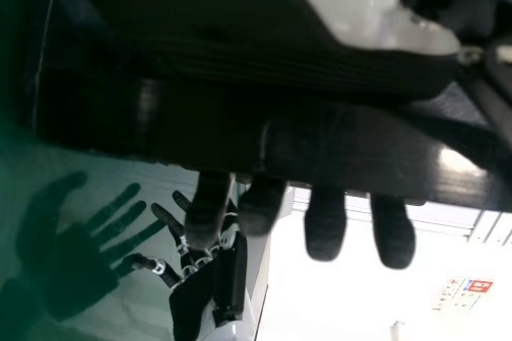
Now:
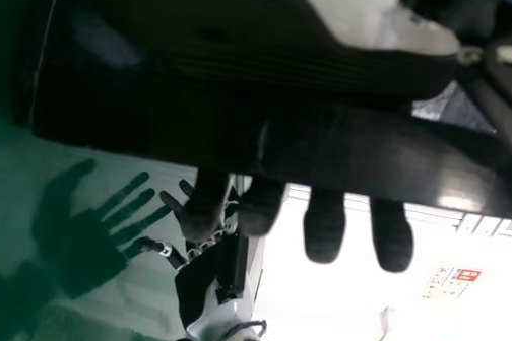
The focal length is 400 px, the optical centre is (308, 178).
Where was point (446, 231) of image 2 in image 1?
[457, 242]
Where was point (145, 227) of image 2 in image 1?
[138, 243]
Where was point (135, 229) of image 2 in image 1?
[127, 246]
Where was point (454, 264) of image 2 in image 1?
[465, 275]
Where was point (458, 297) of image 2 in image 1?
[470, 309]
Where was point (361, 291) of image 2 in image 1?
[370, 305]
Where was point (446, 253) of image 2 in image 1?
[457, 263]
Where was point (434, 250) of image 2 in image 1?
[444, 261]
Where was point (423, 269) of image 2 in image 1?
[432, 281]
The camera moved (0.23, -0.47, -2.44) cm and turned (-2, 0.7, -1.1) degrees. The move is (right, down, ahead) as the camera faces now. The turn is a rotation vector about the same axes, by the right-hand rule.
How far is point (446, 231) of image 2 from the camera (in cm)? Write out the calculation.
Match in image 1: (457, 242)
Lens distortion: too large to triangulate
Estimated depth ≈ 86.7 cm
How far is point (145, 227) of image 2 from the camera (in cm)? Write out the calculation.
Match in image 1: (138, 243)
Lens distortion: too large to triangulate
Estimated depth ≈ 32.6 cm
